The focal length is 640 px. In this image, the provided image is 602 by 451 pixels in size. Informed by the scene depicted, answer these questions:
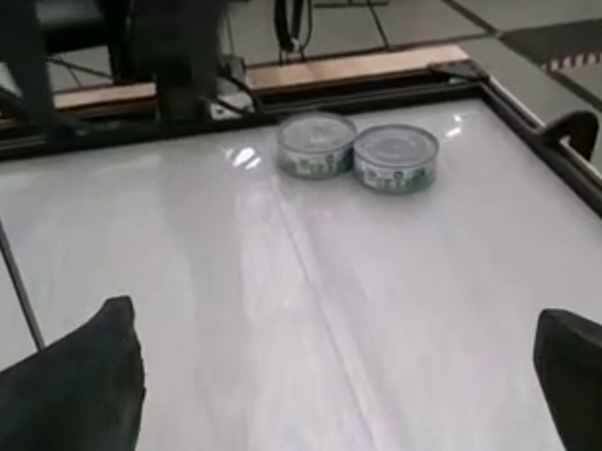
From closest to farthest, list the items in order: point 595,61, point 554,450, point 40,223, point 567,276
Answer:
point 554,450 → point 567,276 → point 40,223 → point 595,61

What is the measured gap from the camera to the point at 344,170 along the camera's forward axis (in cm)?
65.5

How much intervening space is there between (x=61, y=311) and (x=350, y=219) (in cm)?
26.5

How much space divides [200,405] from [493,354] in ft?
0.685

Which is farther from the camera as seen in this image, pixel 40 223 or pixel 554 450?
pixel 40 223

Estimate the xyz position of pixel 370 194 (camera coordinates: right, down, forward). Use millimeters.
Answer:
(68, -31, 622)

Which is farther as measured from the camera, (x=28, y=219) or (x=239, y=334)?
(x=28, y=219)

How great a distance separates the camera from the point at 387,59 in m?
0.857

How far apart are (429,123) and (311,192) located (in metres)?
0.191

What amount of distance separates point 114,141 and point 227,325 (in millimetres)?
337

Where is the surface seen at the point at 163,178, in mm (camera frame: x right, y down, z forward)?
(-146, -50, 667)

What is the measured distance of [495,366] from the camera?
443 mm

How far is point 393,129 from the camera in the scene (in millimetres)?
659

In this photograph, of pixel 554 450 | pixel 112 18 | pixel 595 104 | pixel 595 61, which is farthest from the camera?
pixel 595 61

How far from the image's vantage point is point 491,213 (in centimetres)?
58.7

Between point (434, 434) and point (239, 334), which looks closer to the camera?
point (434, 434)

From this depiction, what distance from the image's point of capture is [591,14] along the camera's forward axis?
10.717 ft

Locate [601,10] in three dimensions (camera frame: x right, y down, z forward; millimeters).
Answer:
(1567, -1125, 3309)

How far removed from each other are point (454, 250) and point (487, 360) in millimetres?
123

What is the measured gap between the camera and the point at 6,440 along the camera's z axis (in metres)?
0.063

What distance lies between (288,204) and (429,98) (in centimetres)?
26.4

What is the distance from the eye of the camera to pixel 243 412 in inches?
16.55

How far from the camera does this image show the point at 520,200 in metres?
0.601
